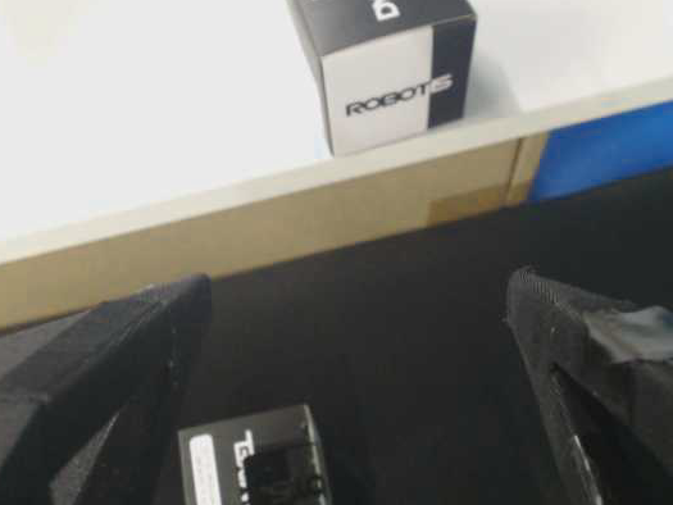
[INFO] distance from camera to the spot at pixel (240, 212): 34.2 cm.
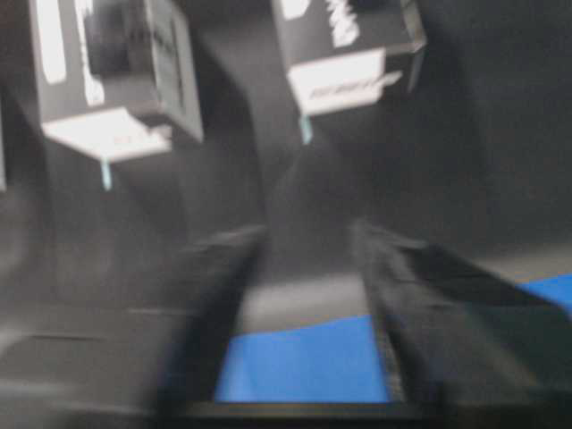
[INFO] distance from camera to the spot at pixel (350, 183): 25.0 cm.
